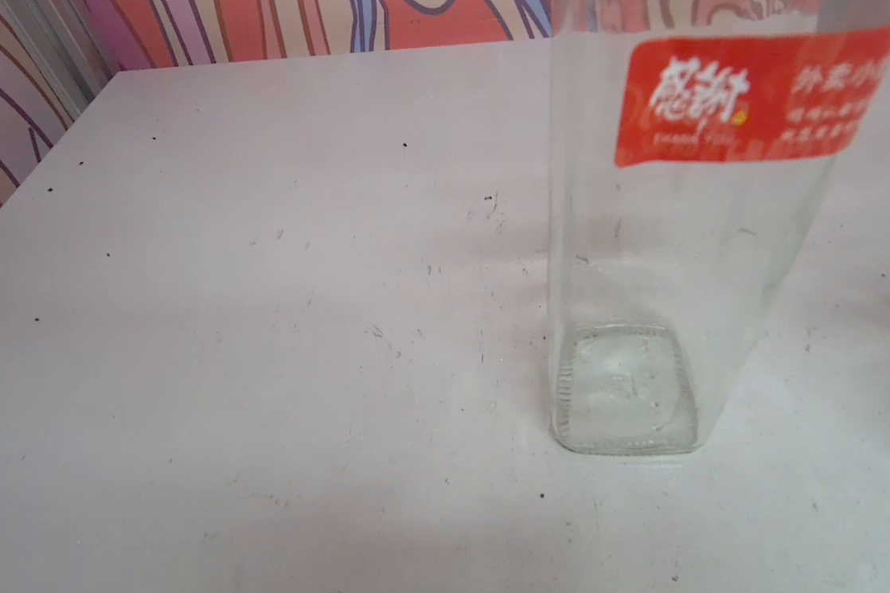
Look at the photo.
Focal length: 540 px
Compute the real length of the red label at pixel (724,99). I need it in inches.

1.6 inches.

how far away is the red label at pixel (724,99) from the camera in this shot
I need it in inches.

3.4 inches.

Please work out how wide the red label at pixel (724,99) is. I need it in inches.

0.8 inches.

